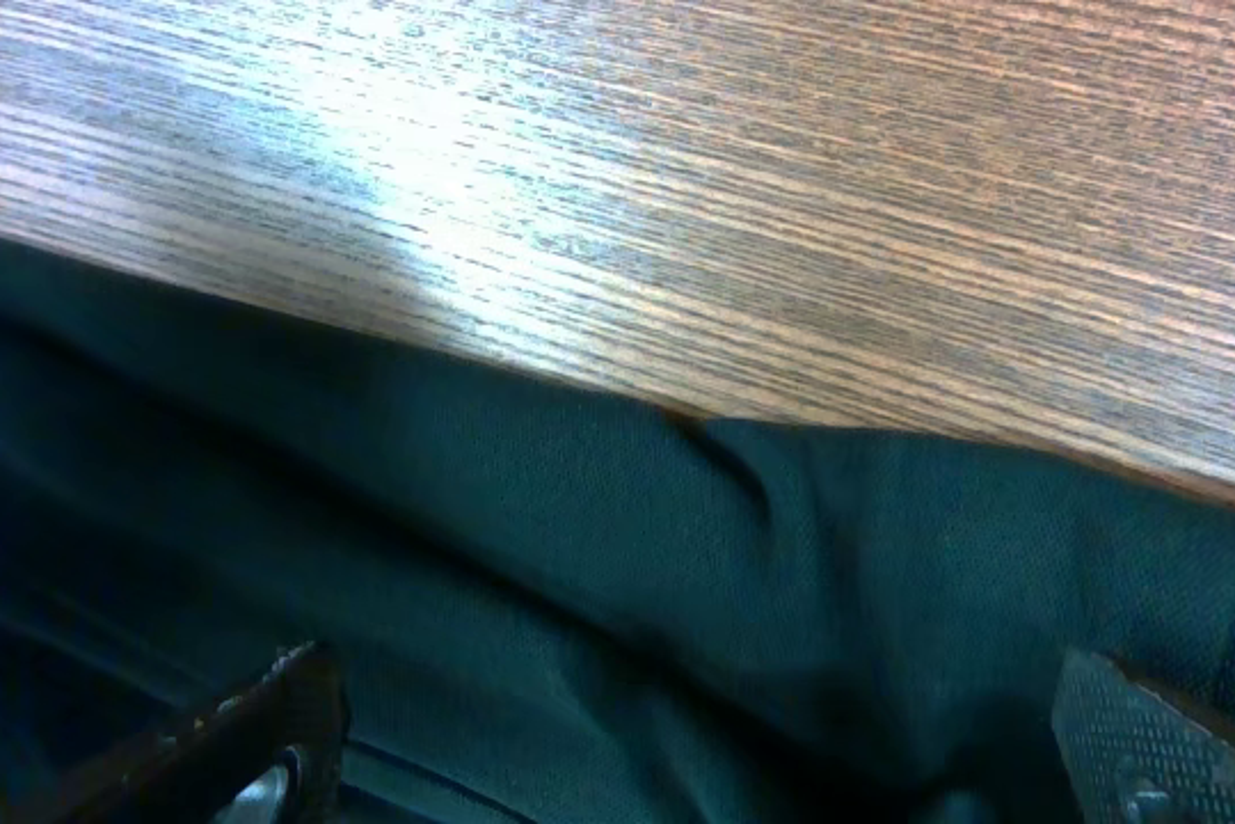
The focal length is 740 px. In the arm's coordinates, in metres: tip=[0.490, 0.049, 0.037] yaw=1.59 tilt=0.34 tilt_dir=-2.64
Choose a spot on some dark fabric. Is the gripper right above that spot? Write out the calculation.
Dark fabric: at (721, 619)
Where the gripper would land: (757, 569)
Offset right in the picture ≈ -0.007 m
Offset up in the picture ≈ -0.011 m
Picture right, in the arm's axes = (cos(yaw), sin(yaw)) = (cos(1.59), sin(1.59)) = (-0.019, 1.000)
Picture up, in the arm's axes = (-sin(yaw), cos(yaw)) = (-1.000, -0.019)
Move = offset right * picture right + offset up * picture up = -0.007 * (-0.019, 1.000) + (-0.011) * (-1.000, -0.019) = (0.011, -0.007) m
Goal = tip + move = (0.490, 0.049) + (0.011, -0.007) = (0.501, 0.042) m
Distance to move = sqrt(0.011^2 + (-0.007)^2) = 0.013 m
Lined up (within 0.02 m)? 0.013 < 0.02, so yes
